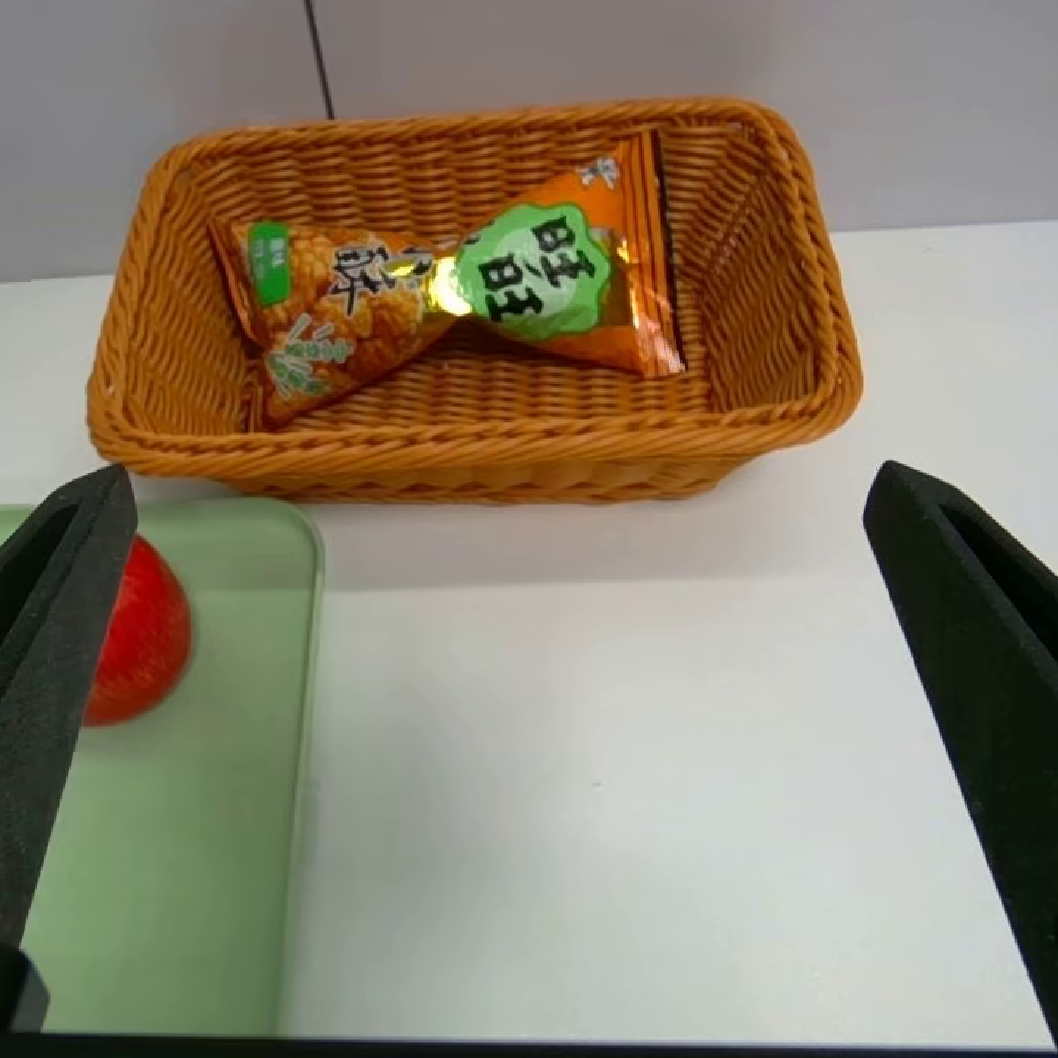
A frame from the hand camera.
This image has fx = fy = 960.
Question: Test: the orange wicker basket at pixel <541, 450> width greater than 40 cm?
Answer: No

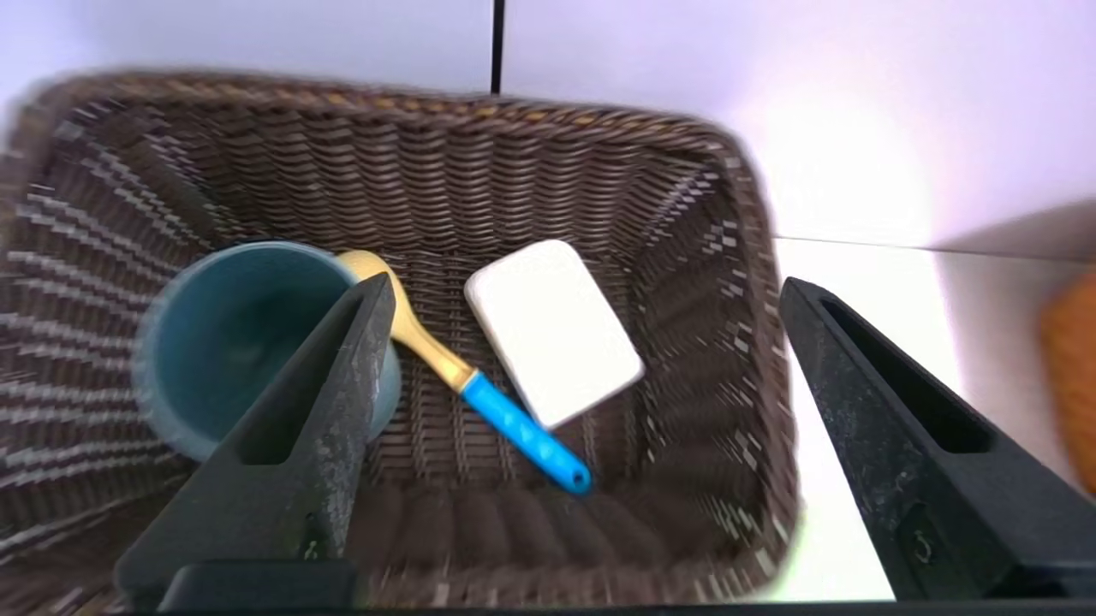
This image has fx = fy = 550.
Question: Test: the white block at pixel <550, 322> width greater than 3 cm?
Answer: Yes

